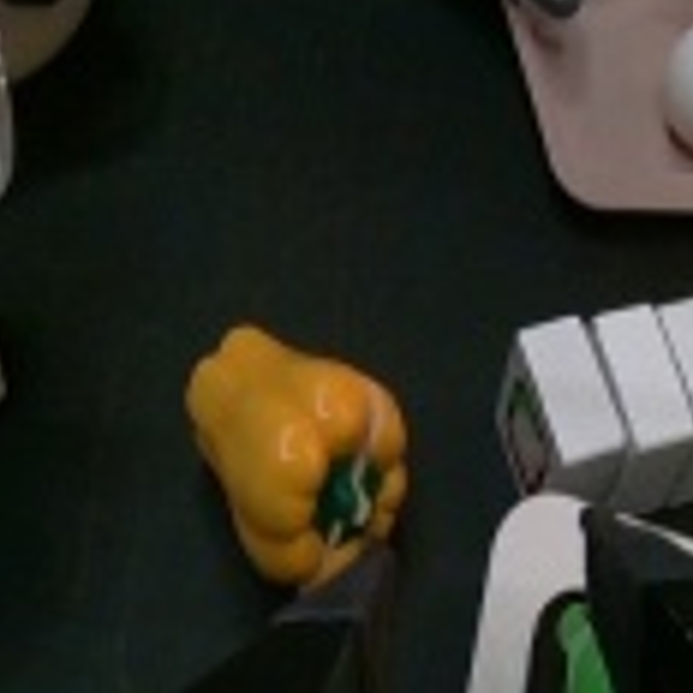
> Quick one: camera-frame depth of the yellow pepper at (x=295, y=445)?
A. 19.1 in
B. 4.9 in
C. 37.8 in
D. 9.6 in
D.
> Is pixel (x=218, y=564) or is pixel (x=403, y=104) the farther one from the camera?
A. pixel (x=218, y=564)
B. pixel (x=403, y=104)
B.
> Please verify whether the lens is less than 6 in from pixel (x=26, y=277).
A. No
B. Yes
A.
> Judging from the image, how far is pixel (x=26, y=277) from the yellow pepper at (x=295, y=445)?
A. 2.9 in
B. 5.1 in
B.
